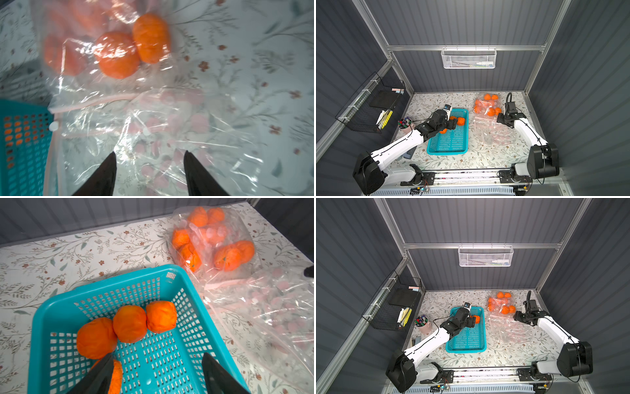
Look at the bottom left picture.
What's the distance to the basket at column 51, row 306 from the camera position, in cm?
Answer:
The basket at column 51, row 306 sits about 17.2 cm away.
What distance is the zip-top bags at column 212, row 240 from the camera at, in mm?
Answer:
Somewhere near 338 mm.
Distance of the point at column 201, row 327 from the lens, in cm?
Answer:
It's about 20.2 cm away.
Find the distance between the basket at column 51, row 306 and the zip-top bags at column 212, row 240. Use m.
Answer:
Best guess: 0.413 m.
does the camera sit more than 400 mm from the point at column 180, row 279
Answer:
No.
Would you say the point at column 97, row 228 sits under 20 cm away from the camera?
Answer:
No.
